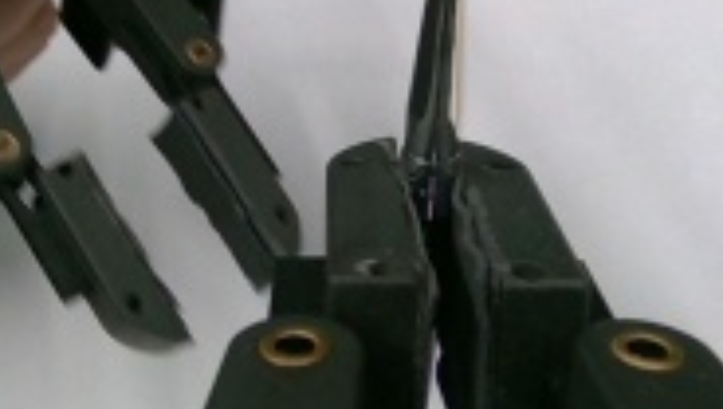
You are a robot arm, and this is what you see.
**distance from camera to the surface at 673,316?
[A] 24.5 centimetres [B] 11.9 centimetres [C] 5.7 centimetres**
A

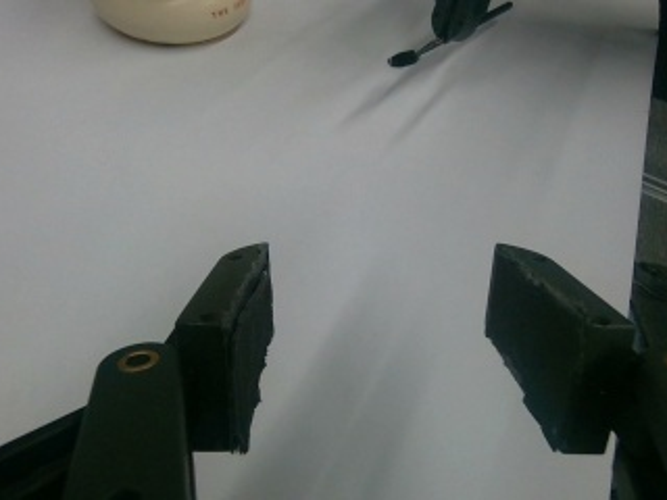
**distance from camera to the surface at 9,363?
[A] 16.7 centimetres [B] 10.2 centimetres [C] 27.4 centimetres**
A

